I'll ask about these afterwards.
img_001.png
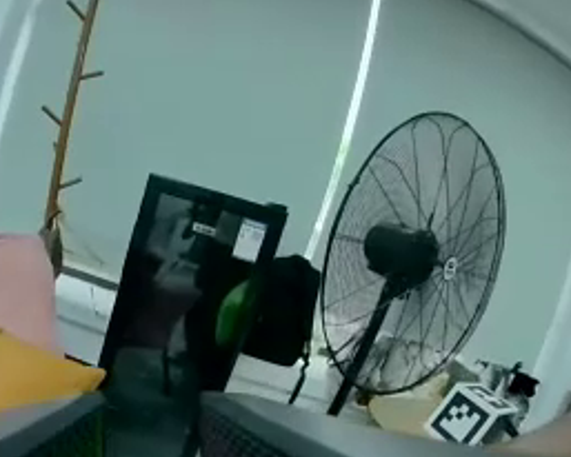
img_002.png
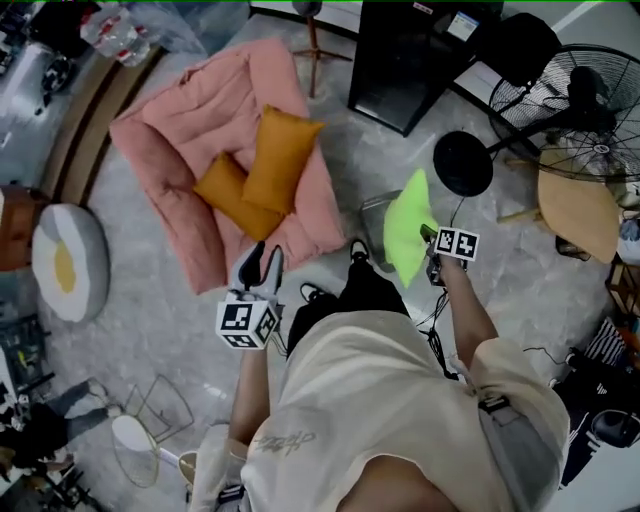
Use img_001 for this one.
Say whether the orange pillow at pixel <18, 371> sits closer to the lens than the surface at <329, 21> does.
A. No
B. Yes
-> B
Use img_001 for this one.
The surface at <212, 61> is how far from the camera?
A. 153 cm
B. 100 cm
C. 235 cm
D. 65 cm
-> A
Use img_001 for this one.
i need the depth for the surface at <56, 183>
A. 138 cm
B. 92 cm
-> B
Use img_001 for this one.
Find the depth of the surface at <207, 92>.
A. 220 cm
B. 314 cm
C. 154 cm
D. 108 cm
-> C
